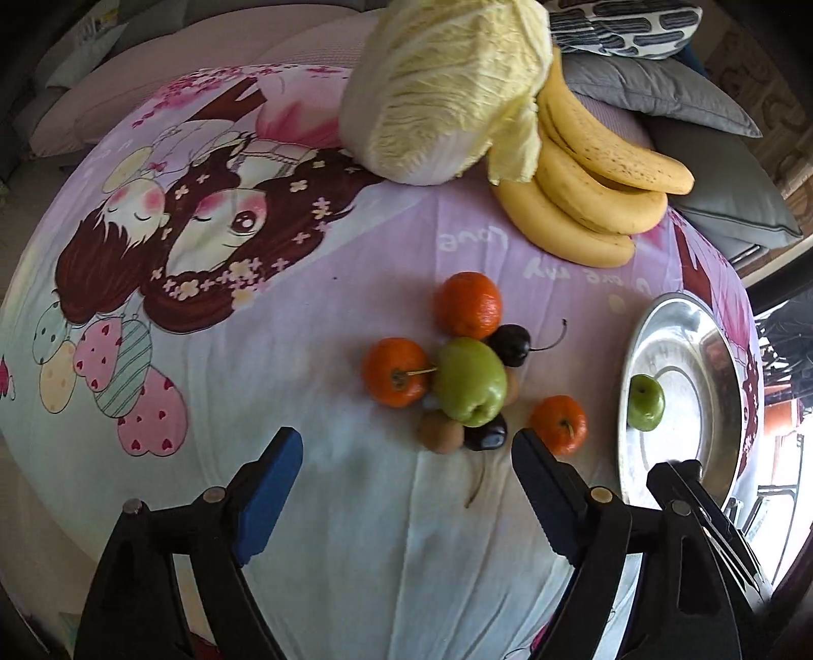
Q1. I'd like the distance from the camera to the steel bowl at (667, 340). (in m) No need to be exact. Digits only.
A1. 0.21

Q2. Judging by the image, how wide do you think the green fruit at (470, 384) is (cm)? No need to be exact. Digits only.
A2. 3

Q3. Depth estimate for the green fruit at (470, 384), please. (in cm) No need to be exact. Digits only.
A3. 14

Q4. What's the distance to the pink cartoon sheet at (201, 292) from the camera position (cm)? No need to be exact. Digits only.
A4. 17

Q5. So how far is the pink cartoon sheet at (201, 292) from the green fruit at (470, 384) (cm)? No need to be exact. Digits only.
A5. 18

